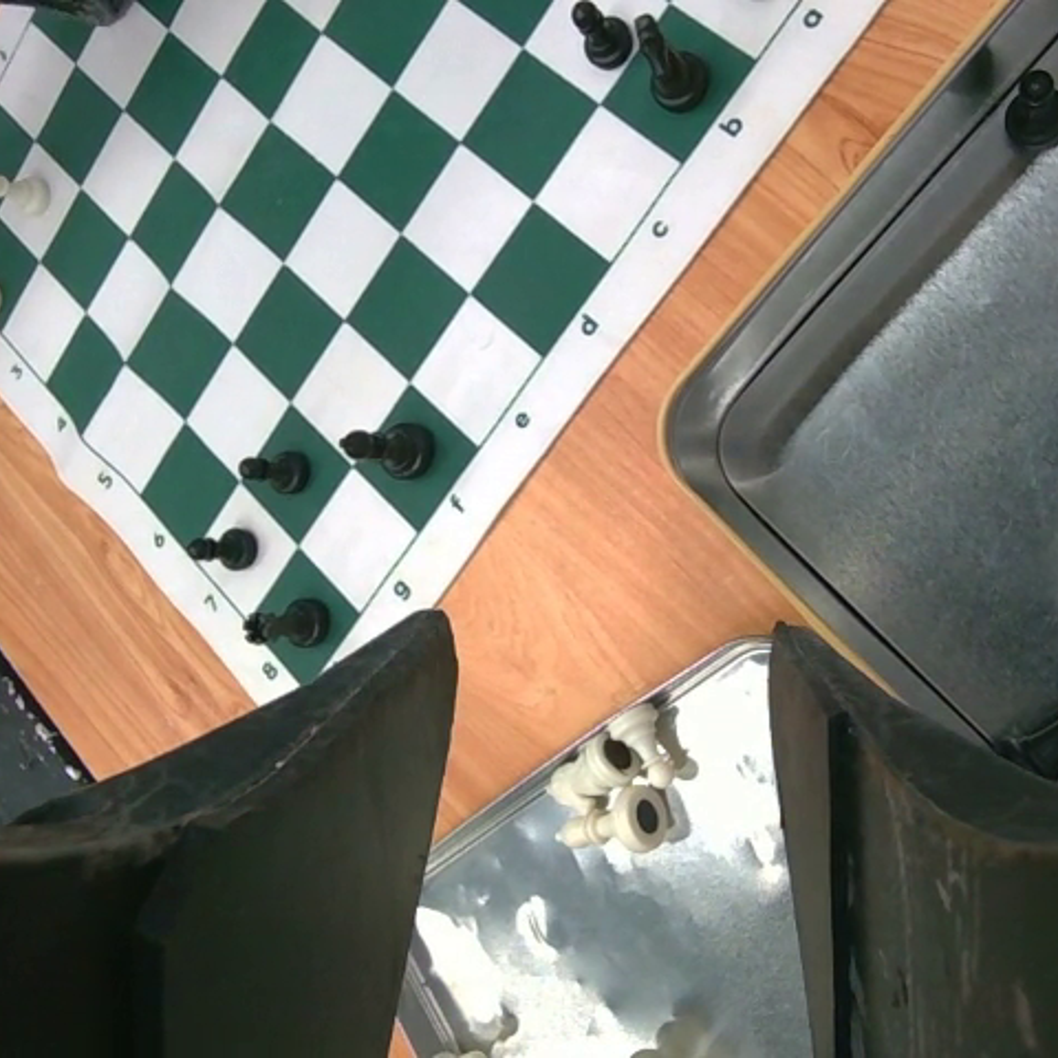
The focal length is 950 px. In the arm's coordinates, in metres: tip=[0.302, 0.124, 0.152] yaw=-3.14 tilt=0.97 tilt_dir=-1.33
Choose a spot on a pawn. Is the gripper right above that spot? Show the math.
Pawn: pixel (281, 472)
Where the gripper would land: (785, 607)
Gap right in the picture ≈ -0.179 m
Gap up in the picture ≈ 0.047 m
Picture right, in the arm's axes = (cos(yaw), sin(yaw)) = (cos(-3.14), sin(-3.14)) = (-1.000, -0.002)
Picture up, in the arm's axes = (-sin(yaw), cos(yaw)) = (0.002, -1.000)
Move = gap right × picture right + gap up × picture up = -0.179 × (-1.000, -0.002) + 0.047 × (0.002, -1.000) = (0.179, -0.047) m
New position = tip + move = (0.302, 0.124) + (0.179, -0.047) = (0.481, 0.077) m
Distance to move = √(0.179² + (-0.047)²) = 0.185 m
Lined up (within 0.02 m)? 0.185 ≥ 0.02, so no
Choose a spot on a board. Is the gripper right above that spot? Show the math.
Board: pixel (378, 221)
Where the gripper would land: (785, 607)
Gap right in the picture ≈ -0.142 m
Gap up in the picture ≈ 0.135 m
Picture right, in the arm's axes = (cos(yaw), sin(yaw)) = (cos(-3.14), sin(-3.14)) = (-1.000, -0.002)
Picture up, in the arm's axes = (-sin(yaw), cos(yaw)) = (0.002, -1.000)
Move = gap right × picture right + gap up × picture up = -0.142 × (-1.000, -0.002) + 0.135 × (0.002, -1.000) = (0.142, -0.135) m
New position = tip + move = (0.302, 0.124) + (0.142, -0.135) = (0.444, -0.011) m
Distance to move = √(0.142² + (-0.135)²) = 0.196 m
Lined up (within 0.02 m)? 0.196 ≥ 0.02, so no
